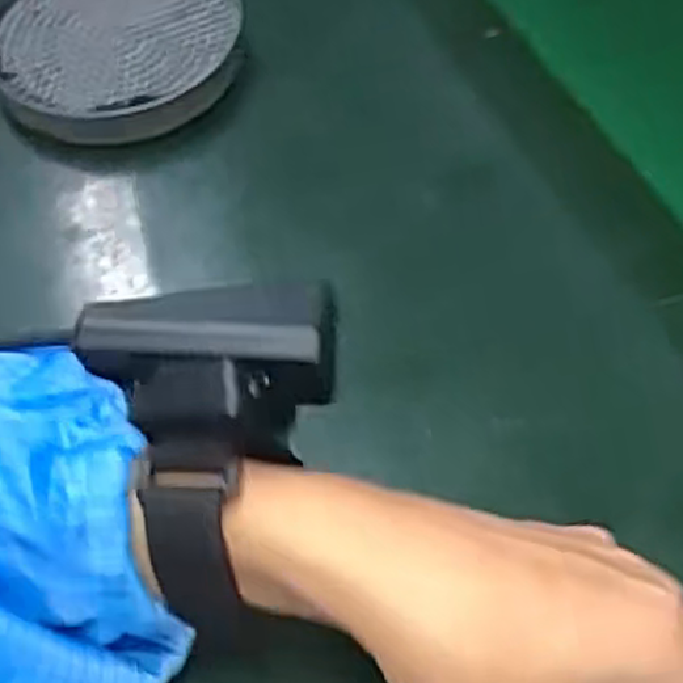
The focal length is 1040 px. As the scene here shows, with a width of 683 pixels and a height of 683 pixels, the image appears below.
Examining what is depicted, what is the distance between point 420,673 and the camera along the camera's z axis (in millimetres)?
261

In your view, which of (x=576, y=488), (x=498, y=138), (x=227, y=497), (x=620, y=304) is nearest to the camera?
(x=227, y=497)

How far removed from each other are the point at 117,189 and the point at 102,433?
0.209m

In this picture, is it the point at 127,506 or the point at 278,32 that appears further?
the point at 278,32

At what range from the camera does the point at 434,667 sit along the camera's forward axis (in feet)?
0.848

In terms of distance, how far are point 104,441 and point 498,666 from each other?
0.118 m

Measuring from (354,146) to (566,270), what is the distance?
11.2 centimetres

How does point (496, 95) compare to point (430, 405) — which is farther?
point (496, 95)

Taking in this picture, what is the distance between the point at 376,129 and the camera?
1.537 ft

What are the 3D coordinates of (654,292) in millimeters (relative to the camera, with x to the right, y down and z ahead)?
(119, -18, 398)

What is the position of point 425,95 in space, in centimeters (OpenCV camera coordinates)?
(3.8, -11.1, 47.3)

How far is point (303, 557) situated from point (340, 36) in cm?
31.0

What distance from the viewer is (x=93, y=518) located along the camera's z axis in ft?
0.864

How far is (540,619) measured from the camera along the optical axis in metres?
0.255

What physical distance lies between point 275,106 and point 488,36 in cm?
10.4

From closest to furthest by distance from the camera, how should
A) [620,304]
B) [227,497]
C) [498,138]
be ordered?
1. [227,497]
2. [620,304]
3. [498,138]

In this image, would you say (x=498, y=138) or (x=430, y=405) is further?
(x=498, y=138)

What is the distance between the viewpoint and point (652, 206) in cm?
42.3

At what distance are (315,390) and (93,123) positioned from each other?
21.7cm

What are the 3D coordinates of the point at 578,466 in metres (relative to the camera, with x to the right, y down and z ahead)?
(0.082, 0.043, 0.359)

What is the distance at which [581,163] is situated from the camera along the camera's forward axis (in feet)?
1.439

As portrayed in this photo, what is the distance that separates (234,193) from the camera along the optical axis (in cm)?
45.3

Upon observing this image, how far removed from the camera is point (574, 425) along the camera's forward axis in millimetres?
367
